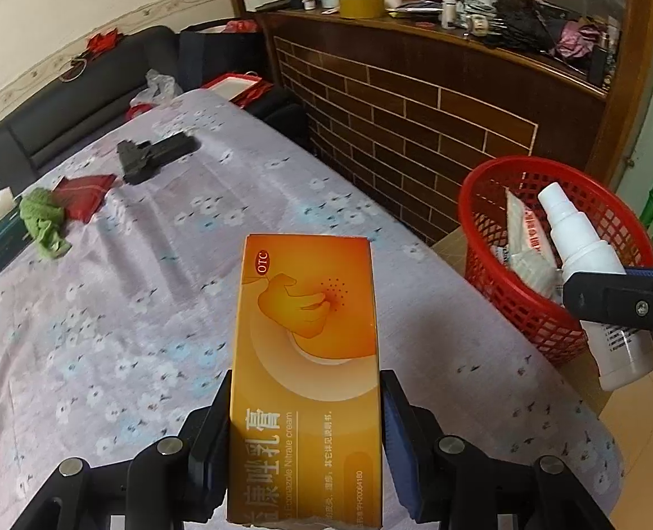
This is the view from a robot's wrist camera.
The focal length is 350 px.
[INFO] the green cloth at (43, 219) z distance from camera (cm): 35.8
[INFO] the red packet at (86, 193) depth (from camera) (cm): 39.8
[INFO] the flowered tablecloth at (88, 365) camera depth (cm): 24.6
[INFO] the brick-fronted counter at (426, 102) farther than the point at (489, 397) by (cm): 43.4
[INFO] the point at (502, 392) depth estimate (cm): 19.8
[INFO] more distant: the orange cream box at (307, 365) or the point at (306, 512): orange cream box at (307, 365)
